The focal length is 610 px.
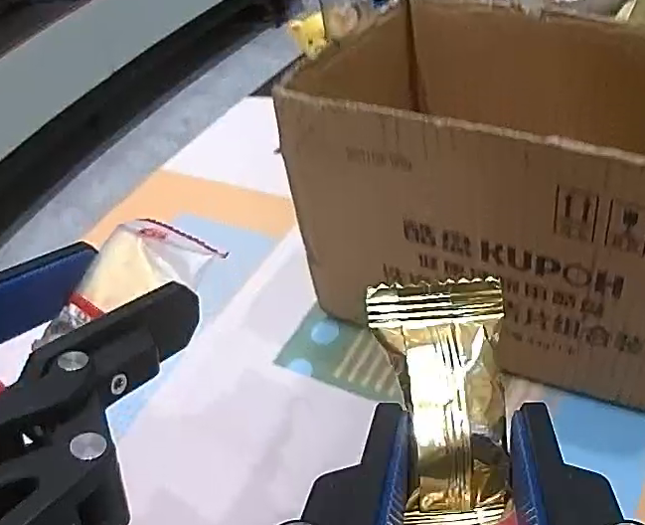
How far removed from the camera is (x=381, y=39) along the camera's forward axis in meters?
0.350

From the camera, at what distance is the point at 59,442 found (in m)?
0.104

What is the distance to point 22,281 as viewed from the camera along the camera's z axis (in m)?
0.158

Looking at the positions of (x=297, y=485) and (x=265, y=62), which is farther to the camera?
(x=265, y=62)

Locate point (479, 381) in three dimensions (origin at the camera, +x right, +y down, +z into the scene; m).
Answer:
(0.032, 0.025, 0.122)

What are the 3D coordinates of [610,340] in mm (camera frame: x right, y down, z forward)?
(131, 37, 257)

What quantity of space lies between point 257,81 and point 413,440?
5.240ft

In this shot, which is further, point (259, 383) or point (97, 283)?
point (259, 383)

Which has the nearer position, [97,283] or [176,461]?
[97,283]

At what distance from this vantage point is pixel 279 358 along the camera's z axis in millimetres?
367

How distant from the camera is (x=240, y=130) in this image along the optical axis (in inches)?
22.75

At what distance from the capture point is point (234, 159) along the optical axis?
54.1cm

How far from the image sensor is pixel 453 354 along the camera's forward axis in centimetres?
12.5

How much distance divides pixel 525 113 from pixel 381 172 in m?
0.150

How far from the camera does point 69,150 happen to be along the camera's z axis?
149.6 cm

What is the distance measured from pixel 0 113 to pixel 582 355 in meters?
1.285

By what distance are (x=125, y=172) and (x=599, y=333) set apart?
1.314m

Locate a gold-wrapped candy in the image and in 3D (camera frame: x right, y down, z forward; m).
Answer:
[451, 398], at (0.026, 0.028, 0.120)
